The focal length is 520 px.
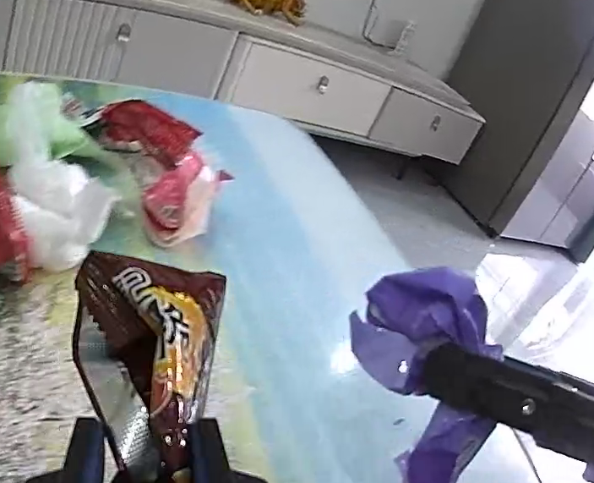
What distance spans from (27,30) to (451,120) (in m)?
1.532

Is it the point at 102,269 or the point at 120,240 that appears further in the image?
the point at 120,240

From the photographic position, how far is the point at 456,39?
6.968ft

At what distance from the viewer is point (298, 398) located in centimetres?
25.8

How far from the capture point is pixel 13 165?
259 mm

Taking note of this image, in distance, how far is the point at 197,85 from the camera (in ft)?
4.460

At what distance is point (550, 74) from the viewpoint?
182.9 centimetres

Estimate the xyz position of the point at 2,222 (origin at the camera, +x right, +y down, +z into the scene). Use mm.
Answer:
(-121, -10, 191)

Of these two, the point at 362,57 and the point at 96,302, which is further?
the point at 362,57

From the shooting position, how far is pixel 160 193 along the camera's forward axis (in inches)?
11.92

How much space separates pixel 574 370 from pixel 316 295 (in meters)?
1.662

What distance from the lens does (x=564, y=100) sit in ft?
5.891

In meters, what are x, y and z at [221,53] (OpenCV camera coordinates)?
(-0.179, -0.507, 1.332)

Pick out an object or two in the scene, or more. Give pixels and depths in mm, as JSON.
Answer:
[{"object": "white plastic bag", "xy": [62, 210], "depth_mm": 261}, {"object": "green bag", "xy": [51, 112], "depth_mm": 286}, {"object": "brown snack wrapper", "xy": [155, 354], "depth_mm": 112}, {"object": "dark red wrapper", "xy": [147, 129], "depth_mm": 358}, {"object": "white TV cabinet", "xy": [240, 57], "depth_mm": 1376}, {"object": "pink packet", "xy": [177, 201], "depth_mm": 305}]

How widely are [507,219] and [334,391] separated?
1.960 metres

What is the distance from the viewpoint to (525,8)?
6.195ft

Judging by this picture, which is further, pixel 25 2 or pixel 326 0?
pixel 326 0

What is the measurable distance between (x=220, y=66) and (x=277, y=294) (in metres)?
1.172
